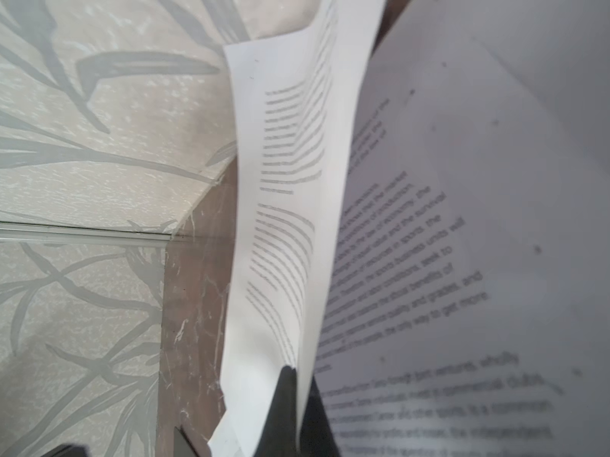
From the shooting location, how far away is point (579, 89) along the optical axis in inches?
2.80

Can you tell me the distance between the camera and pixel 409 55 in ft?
0.371

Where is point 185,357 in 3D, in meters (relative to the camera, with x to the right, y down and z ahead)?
(-0.186, 0.187, 0.389)

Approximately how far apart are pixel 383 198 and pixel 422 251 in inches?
1.12

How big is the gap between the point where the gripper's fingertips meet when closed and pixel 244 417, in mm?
141

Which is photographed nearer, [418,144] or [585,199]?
[585,199]

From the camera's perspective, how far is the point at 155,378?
64.2cm

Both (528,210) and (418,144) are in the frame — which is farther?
(418,144)

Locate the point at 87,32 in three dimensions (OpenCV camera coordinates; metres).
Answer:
(-0.159, -0.135, 0.181)

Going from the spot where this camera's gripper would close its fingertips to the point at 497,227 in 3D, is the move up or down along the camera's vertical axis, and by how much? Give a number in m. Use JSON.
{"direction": "up", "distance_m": 0.052}

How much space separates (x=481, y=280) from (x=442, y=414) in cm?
4.5

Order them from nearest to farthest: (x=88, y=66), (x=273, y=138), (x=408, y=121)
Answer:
(x=408, y=121)
(x=273, y=138)
(x=88, y=66)

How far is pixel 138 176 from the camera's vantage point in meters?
0.388

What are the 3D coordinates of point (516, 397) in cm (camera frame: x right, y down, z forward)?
(6.0, 4.5, 7.5)

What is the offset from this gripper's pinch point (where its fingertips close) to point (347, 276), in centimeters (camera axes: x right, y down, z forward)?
(2.7, -2.8, 3.7)

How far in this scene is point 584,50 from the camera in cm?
7.1

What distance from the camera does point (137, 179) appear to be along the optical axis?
0.395 m

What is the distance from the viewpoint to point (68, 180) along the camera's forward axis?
15.10 inches

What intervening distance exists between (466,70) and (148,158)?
36.9 cm

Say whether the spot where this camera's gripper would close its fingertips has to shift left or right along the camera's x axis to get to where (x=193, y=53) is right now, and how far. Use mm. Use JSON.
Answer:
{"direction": "left", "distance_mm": 84}

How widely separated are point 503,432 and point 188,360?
39.5 centimetres

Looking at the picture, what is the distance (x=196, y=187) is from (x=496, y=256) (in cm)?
44.0

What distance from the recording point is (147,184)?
0.417 metres

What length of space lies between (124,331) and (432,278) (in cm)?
76.1

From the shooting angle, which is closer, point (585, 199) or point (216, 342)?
point (585, 199)

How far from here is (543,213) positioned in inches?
2.92

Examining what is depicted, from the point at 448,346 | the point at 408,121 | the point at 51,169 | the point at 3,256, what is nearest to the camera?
the point at 448,346
